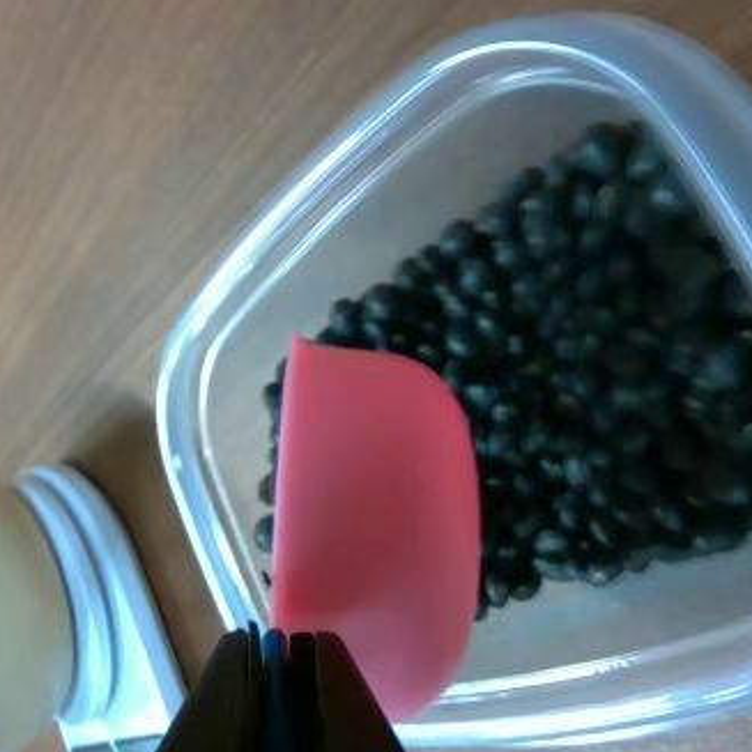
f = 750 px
[request] Relative to my gripper, is the scoop at column 417, row 536 on the left or the right?
[reply] The scoop at column 417, row 536 is positioned to the gripper's right.
[request] Along the approach direction, how far is the scoop at column 417, row 536 past the fingertips?
[reply] Counting only the direction the gripper points, the scoop at column 417, row 536 is ahead of the jaw tips by 2.9 centimeters.
